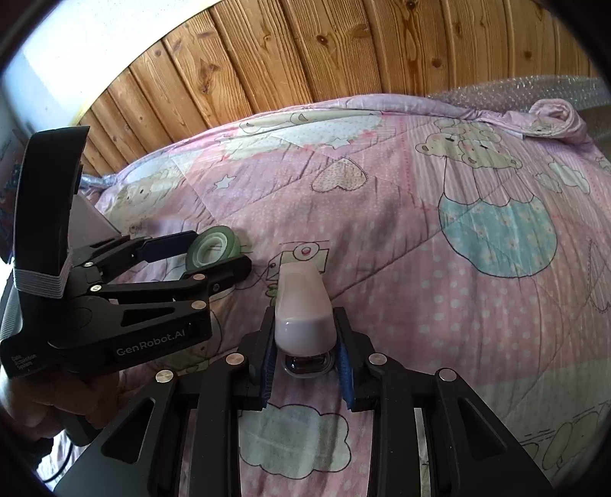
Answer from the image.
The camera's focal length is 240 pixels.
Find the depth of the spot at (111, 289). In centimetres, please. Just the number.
9.1
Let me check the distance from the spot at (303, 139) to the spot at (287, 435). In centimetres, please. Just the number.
27.3
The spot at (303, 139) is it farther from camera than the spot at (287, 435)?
yes
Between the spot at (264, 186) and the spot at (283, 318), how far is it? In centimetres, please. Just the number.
15.7
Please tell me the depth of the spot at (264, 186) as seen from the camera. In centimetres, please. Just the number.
21.3
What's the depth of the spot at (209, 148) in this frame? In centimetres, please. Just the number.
31.9
